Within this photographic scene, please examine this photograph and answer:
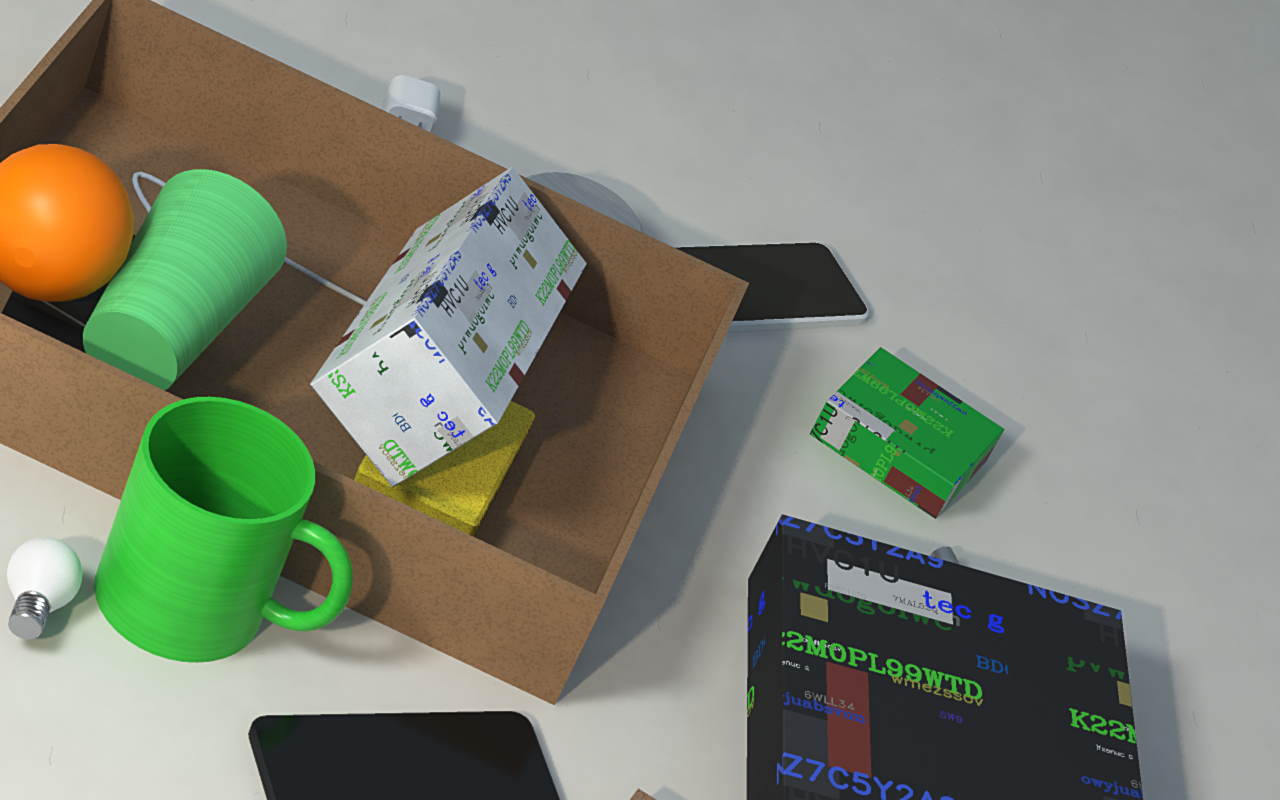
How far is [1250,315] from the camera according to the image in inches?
84.70

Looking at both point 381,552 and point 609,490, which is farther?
point 609,490

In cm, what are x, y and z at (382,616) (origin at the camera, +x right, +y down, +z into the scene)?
(-13.0, 11.0, 166.9)

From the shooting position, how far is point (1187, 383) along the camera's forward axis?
207.1 cm

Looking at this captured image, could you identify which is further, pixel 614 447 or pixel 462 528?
pixel 614 447

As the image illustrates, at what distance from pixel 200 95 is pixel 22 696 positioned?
456mm

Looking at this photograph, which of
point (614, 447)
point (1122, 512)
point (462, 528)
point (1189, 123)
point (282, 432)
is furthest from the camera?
point (1189, 123)

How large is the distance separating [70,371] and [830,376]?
1.662 ft

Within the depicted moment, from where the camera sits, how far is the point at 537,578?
1627 mm

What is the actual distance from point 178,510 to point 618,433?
360 millimetres

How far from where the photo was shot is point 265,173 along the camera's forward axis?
1.90 metres

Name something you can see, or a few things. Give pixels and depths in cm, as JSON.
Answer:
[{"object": "box", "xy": [906, 432], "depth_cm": 188.9}, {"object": "mug", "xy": [204, 559], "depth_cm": 156.0}]

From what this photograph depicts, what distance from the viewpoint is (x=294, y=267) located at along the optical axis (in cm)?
184.7

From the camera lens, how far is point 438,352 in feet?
5.42

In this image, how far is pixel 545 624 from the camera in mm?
1643

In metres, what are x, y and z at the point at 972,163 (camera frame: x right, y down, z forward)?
(0.219, -0.156, 2.170)

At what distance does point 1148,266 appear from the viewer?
7.061 feet

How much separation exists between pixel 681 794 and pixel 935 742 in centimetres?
13.2
